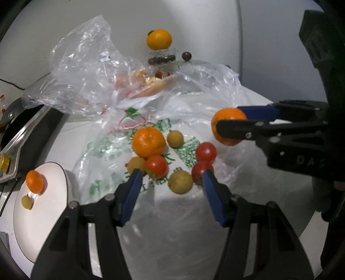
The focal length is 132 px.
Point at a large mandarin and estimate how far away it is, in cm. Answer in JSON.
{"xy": [148, 142], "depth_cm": 15.9}
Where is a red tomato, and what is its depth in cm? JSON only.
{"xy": [156, 165], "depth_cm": 14.4}
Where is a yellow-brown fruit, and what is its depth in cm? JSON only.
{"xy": [180, 182], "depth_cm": 12.7}
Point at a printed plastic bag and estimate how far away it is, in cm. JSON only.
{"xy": [111, 153], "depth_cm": 19.4}
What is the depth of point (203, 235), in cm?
9.9
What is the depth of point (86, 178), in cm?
15.6
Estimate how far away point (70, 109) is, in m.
0.277
